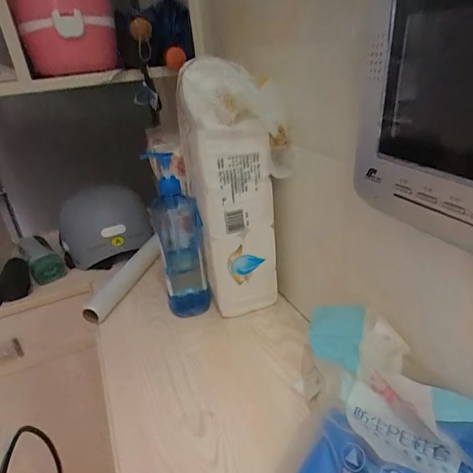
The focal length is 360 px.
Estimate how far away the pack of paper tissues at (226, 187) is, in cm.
58.7
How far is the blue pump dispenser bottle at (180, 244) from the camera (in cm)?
63.3
